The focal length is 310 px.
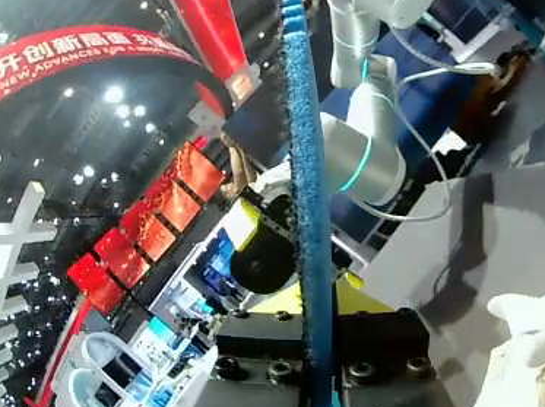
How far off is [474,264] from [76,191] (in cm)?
721.5

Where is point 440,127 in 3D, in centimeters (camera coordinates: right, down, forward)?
(141.9, -63.7, 230.0)

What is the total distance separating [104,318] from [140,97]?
18.083 feet

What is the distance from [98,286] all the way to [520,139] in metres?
8.81

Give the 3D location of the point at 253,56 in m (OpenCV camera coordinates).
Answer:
(-0.569, -3.483, 6.823)

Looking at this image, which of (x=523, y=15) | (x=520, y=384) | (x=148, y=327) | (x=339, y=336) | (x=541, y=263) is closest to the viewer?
(x=339, y=336)

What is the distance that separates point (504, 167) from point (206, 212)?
20.960 ft

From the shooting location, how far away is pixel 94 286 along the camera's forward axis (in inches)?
275.01

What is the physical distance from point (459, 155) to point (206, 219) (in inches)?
229.16

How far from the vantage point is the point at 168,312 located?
7.15m

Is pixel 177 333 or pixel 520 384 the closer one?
pixel 520 384

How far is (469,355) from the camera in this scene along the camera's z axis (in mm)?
328

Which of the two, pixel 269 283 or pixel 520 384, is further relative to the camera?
pixel 269 283

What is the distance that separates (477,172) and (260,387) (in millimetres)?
2816

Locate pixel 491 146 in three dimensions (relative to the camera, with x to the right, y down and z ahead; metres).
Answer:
(1.984, -0.489, 2.277)

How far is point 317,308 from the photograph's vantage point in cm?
7.9

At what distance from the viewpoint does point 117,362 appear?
5.47 meters

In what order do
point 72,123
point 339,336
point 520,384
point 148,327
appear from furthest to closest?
point 148,327 → point 72,123 → point 520,384 → point 339,336

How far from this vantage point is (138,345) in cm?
637.9

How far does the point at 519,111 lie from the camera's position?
2.07 metres

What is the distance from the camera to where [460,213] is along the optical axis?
0.63 meters

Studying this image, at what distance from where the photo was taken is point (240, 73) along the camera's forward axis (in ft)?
20.29

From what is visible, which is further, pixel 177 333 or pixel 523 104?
pixel 177 333
